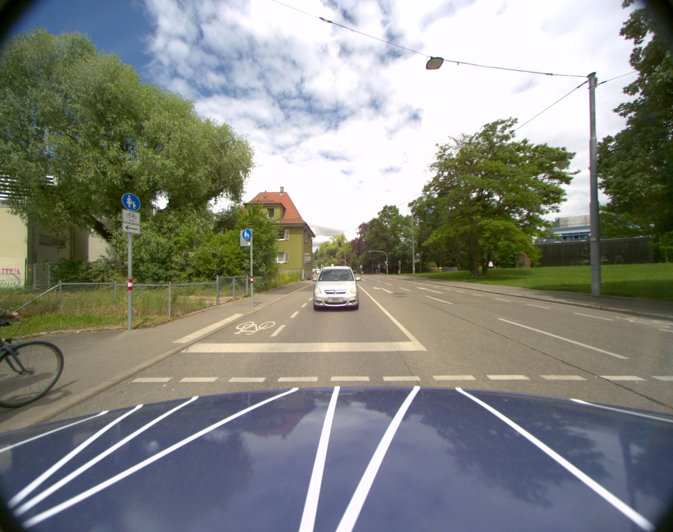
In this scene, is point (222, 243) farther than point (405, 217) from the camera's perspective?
No

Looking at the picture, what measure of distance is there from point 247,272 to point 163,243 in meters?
6.03

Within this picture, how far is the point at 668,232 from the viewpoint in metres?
8.66

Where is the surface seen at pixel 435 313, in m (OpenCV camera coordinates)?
(3.33, 1.52, 8.11)

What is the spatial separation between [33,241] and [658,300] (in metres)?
37.4

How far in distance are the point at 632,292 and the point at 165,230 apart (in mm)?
25887

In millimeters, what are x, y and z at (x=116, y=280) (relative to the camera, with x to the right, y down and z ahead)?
(-14548, 784, 15549)

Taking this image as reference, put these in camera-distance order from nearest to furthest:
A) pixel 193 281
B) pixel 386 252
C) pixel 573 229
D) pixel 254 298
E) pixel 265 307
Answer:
1. pixel 265 307
2. pixel 254 298
3. pixel 193 281
4. pixel 386 252
5. pixel 573 229

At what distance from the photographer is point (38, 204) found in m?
14.1

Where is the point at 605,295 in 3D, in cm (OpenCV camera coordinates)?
(1279, 126, 1131)

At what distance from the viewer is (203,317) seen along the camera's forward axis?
7.86m

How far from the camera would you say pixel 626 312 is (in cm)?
761

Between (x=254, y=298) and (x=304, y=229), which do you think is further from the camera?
(x=304, y=229)

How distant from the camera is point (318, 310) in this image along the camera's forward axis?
26.9 ft

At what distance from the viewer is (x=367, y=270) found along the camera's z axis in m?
79.1

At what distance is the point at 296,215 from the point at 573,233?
279 ft

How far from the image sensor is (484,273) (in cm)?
2943

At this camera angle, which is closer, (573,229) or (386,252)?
(386,252)

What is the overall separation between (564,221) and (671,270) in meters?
70.4

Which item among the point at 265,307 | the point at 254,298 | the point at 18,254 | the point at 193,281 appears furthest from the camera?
the point at 18,254

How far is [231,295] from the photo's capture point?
1264 cm

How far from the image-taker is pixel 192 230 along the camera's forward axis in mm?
16525

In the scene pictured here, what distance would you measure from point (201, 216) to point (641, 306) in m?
24.0
